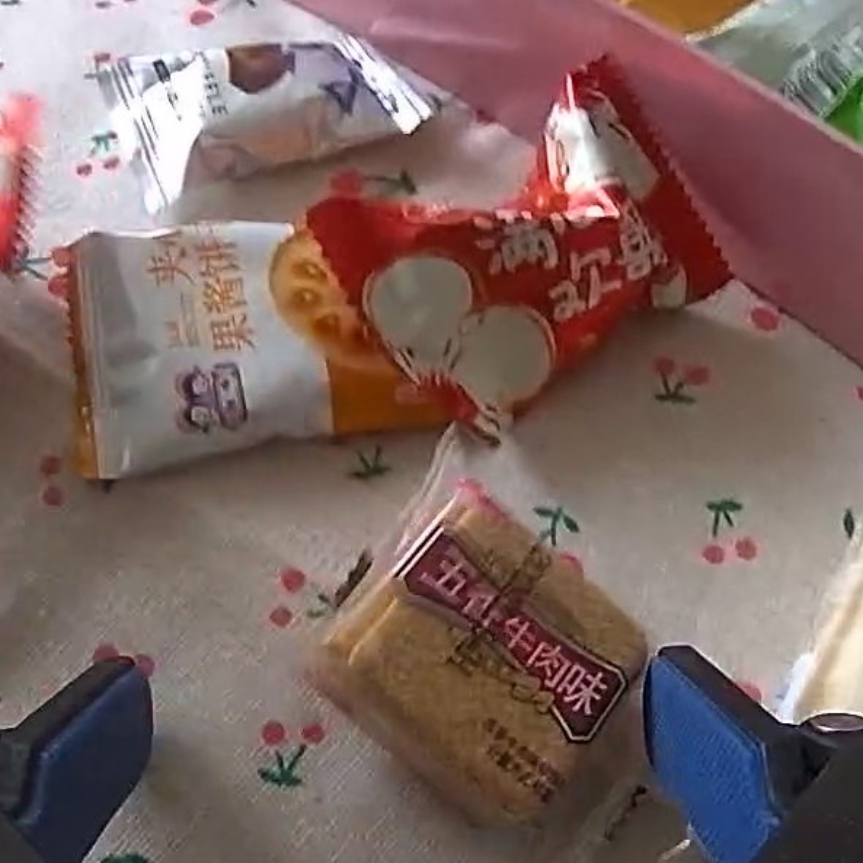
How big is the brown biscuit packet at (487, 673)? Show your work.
Actual size ≈ 3.7 cm
Edges: (407, 766), (578, 571)
Apparent size = √((578 − 407)² + (766 − 571)²) = 259 px
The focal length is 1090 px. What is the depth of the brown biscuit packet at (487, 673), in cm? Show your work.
Distance = focal length × actual size / apparent size = 1090 × 3.7 / 259 = 15.6 cm
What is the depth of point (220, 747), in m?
0.159
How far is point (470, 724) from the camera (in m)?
0.142
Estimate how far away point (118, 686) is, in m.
0.122
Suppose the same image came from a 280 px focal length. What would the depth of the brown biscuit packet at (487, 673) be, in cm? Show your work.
Distance = focal length × actual size / apparent size = 280 × 3.7 / 259 = 4.0 cm
